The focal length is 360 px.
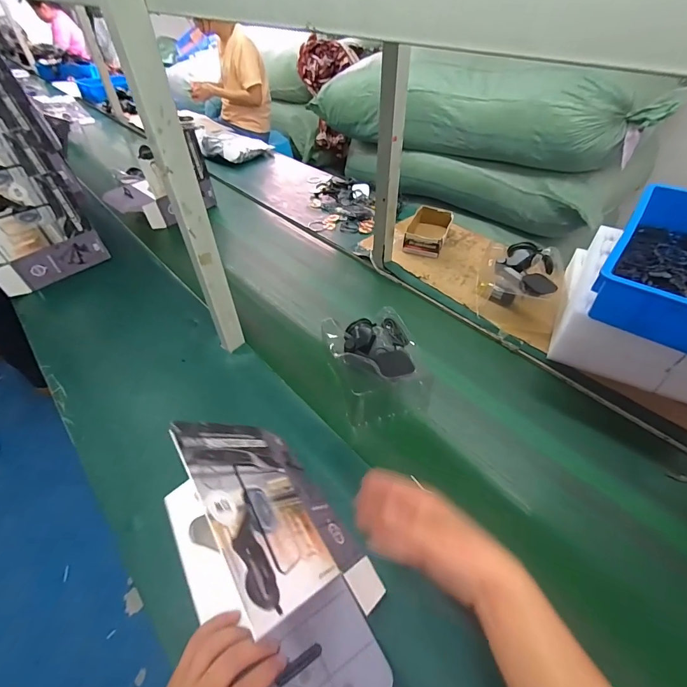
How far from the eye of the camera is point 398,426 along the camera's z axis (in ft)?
2.098

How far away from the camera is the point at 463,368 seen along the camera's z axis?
79.3 cm

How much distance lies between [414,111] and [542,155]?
58.6cm

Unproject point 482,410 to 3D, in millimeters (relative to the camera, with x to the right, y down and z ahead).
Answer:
(296, 144, 769)

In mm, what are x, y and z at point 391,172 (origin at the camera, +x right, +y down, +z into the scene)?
(106, -374, 790)

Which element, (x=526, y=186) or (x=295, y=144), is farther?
(x=295, y=144)

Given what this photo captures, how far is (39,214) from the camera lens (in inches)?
33.70

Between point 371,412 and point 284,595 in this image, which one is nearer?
point 284,595

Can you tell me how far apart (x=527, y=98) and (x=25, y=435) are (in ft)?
7.824

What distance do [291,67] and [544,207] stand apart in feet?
5.669

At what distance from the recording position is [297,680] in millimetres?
340

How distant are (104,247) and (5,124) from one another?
0.313 meters

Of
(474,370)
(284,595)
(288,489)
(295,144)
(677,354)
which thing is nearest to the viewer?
(284,595)

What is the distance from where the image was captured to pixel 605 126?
1.246 m

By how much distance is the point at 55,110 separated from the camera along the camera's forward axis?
2.061m

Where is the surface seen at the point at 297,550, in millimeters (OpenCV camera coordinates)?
(-46, 206, 357)

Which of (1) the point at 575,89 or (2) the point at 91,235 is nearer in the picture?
(2) the point at 91,235

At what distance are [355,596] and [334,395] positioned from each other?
0.357 m

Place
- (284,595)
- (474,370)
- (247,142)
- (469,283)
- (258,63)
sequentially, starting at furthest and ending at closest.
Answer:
(258,63), (247,142), (469,283), (474,370), (284,595)

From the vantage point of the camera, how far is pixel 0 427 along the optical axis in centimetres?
143.2

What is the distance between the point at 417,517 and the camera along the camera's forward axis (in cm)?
37.4

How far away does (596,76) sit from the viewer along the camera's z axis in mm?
1182

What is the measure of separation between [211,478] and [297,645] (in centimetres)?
19.5
